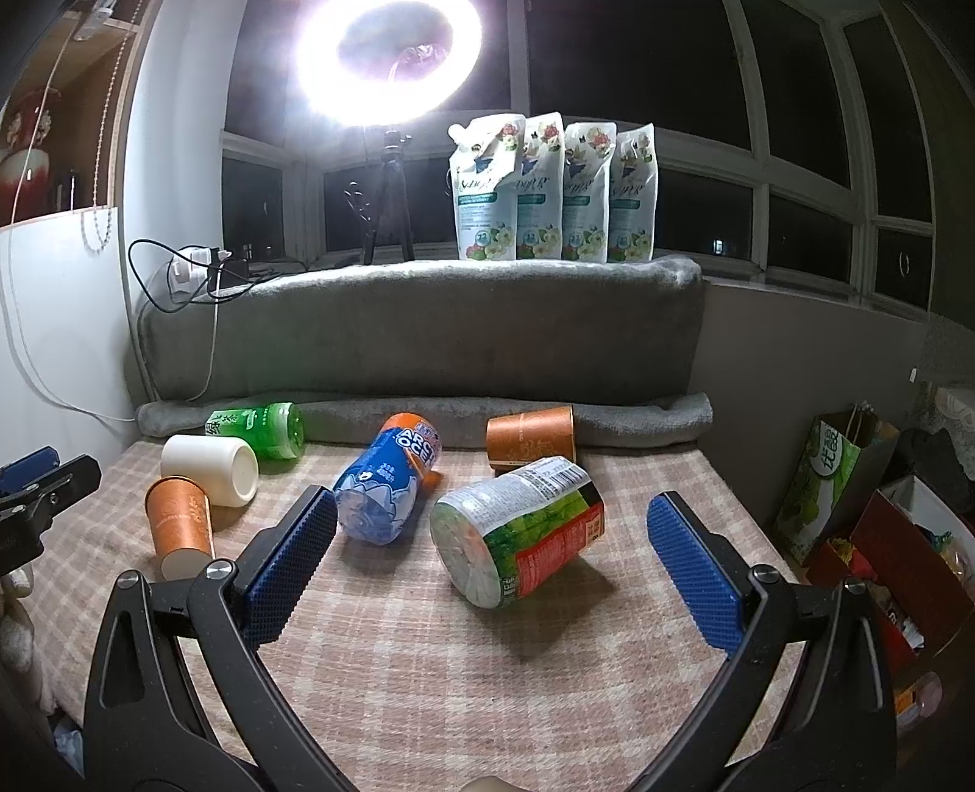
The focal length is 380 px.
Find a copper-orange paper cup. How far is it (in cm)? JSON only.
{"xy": [523, 438], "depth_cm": 34.6}
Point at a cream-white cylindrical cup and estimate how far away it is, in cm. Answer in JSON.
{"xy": [221, 466], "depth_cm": 27.8}
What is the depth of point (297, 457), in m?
0.396
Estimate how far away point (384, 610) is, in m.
0.219
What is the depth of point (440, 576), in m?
0.252
